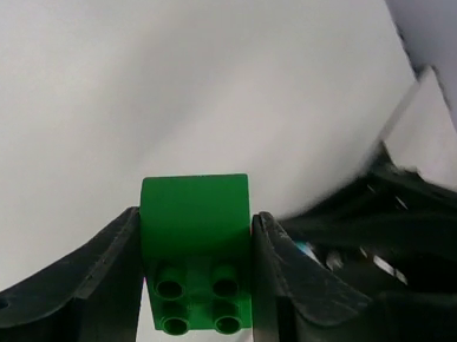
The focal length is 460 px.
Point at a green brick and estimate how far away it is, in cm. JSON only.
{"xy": [194, 216], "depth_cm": 13.1}
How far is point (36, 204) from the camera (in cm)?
36.3
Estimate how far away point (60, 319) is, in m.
0.067
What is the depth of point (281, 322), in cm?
7.3
